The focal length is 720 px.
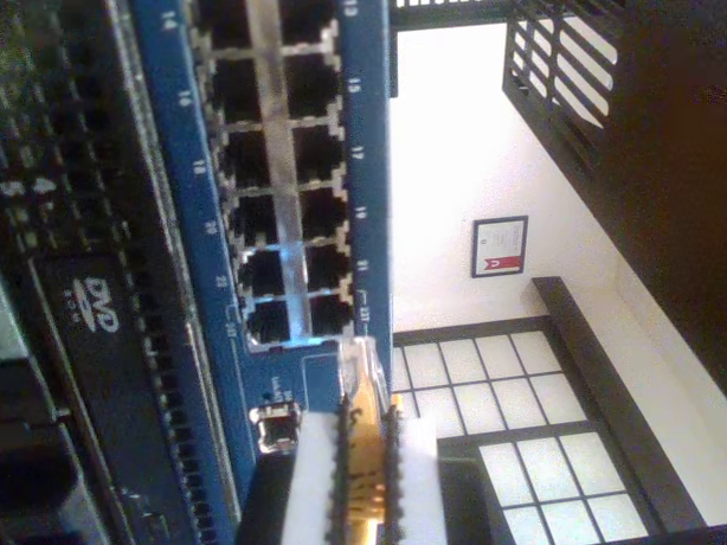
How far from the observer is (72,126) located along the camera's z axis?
0.409 feet

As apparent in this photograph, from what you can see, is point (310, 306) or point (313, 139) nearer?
point (313, 139)

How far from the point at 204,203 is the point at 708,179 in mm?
244

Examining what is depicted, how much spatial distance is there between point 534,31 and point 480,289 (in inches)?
172.34

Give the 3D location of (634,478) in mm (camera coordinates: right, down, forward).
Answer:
(1369, 1040, 3657)

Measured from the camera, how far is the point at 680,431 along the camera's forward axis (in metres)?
3.92

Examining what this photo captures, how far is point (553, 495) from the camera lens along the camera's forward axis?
3.63 m

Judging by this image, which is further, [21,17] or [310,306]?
[310,306]

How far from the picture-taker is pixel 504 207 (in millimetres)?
4479

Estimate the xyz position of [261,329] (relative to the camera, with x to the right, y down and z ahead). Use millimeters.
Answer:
(-25, 14, 174)

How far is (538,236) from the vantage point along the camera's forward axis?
15.289ft

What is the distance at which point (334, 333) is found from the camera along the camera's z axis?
0.577ft

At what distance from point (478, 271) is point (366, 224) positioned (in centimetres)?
469.5

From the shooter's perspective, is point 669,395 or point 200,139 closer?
point 200,139

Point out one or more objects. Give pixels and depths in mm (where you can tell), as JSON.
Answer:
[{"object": "cable", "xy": [364, 460]}, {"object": "blue switch", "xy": [372, 168], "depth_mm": 150}]

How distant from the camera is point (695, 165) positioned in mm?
319

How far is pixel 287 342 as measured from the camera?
0.18 metres

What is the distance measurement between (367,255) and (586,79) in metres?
0.31
